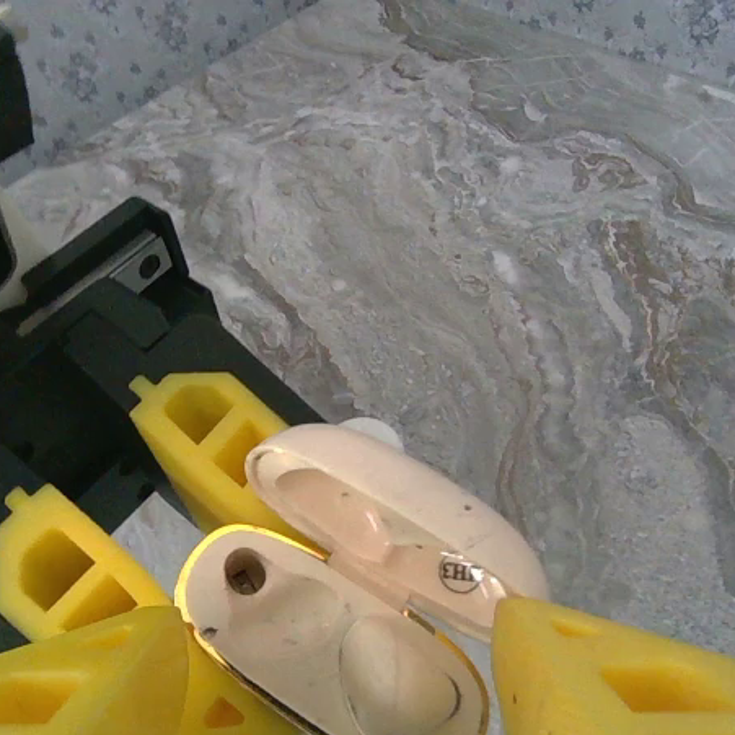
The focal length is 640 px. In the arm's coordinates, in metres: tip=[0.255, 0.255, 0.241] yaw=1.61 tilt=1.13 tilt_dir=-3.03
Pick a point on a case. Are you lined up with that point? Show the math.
Case: at (325, 634)
Spot straight below the gripper: (342, 634)
Error right in the picture ≈ -0.002 m
Error up in the picture ≈ 0.001 m
Picture right, in the arm's axes = (cos(yaw), sin(yaw)) = (cos(1.61), sin(1.61)) = (-0.039, 0.999)
Picture up, in the arm's axes = (-sin(yaw), cos(yaw)) = (-0.999, -0.039)
Move = error right × picture right + error up × picture up = -0.002 × (-0.039, 0.999) + 0.001 × (-0.999, -0.039) = (-0.001, -0.002) m
New position = tip + move = (0.255, 0.255) + (-0.001, -0.002) = (0.254, 0.253) m
Length of the move = √((-0.001)² + (-0.002)²) = 0.002 m
Lined up (within 0.02 m)? 0.002 < 0.02, so yes
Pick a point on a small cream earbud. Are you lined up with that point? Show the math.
Small cream earbud: at (401, 696)
Spot straight below the gripper: (342, 634)
Error right in the picture ≈ 0.009 m
Error up in the picture ≈ -0.008 m
Picture right, in the arm's axes = (cos(yaw), sin(yaw)) = (cos(1.61), sin(1.61)) = (-0.039, 0.999)
Picture up, in the arm's axes = (-sin(yaw), cos(yaw)) = (-0.999, -0.039)
Move = error right × picture right + error up × picture up = 0.009 × (-0.039, 0.999) + (-0.008) × (-0.999, -0.039) = (0.008, 0.009) m
New position = tip + move = (0.255, 0.255) + (0.008, 0.009) = (0.263, 0.264) m
Length of the move = √(0.008² + 0.009²) = 0.012 m
Lined up (within 0.02 m)? 0.012 < 0.02, so yes
